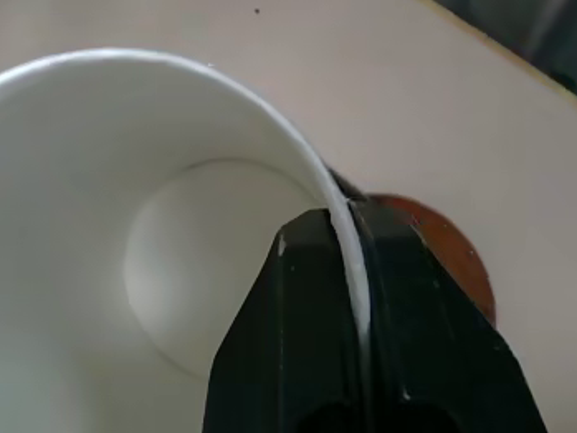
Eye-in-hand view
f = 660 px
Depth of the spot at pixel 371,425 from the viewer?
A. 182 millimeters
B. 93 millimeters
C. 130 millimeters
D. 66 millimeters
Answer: D.
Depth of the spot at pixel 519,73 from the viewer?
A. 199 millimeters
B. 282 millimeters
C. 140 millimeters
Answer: B.
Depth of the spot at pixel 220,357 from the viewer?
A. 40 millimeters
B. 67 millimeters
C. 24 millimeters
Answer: B.
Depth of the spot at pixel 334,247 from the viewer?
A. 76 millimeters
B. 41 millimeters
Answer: A.
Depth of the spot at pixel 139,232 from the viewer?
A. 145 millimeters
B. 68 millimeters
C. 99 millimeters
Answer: A.
